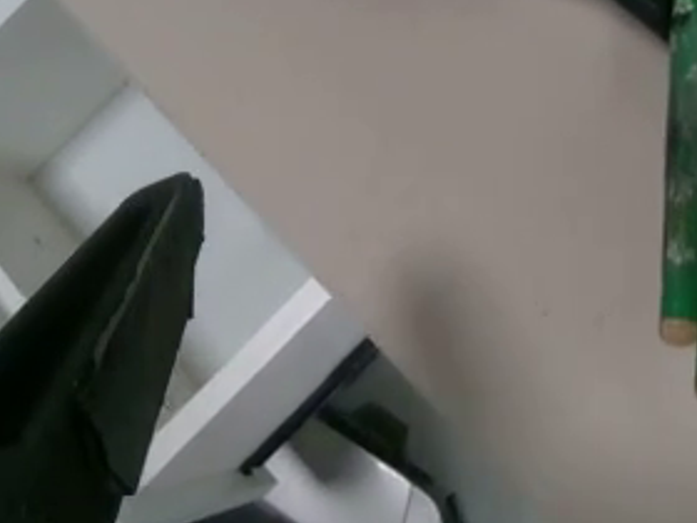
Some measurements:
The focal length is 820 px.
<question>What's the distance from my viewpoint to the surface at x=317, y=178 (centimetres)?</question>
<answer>Roughly 22 cm</answer>
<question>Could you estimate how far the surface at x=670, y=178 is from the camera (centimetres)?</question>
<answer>Roughly 18 cm</answer>
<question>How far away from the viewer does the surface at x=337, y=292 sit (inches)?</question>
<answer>Roughly 9 in</answer>
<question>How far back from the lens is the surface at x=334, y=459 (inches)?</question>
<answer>Roughly 30 in</answer>
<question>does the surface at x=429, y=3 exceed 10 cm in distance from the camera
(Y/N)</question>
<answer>Y</answer>
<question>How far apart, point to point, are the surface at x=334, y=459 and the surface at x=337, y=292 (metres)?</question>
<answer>Roughly 0.58 m</answer>
